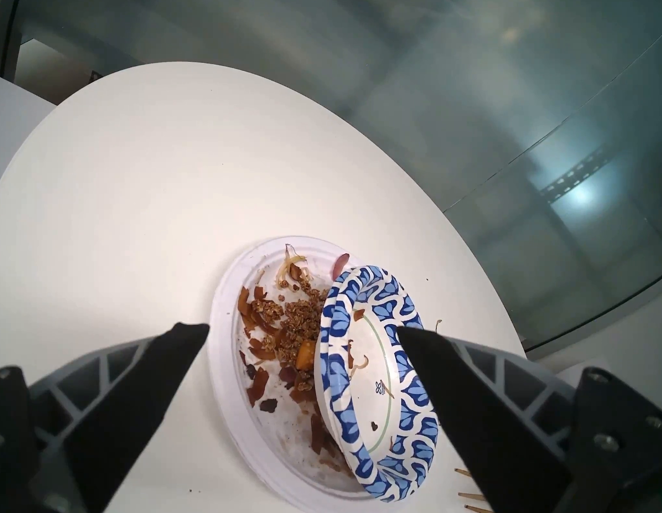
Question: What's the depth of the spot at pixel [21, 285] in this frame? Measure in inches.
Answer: 6.1 in

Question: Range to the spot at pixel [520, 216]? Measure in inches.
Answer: 42.7 in

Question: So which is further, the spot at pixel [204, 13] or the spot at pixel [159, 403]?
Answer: The spot at pixel [204, 13]

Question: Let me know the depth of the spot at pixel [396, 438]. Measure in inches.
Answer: 10.8 in

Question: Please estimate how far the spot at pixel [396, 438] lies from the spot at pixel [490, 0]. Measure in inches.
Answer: 34.5 in

